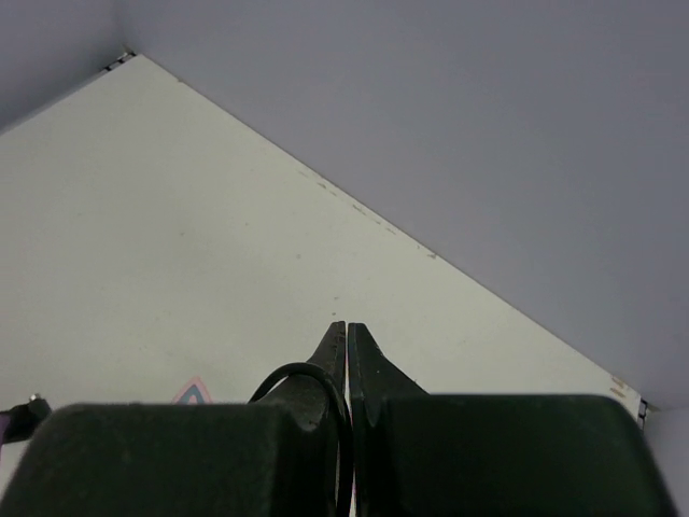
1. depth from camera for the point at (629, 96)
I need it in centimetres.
Around 43.3 cm.
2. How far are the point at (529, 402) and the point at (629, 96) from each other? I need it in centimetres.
That's roughly 51.8 cm.
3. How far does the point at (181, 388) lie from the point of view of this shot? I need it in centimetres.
Looks like 54.7 cm.
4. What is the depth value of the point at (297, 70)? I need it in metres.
The depth is 0.625 m.
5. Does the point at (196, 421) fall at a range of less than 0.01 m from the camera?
Nope.
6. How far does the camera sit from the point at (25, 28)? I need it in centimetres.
Maybe 61.5 cm.
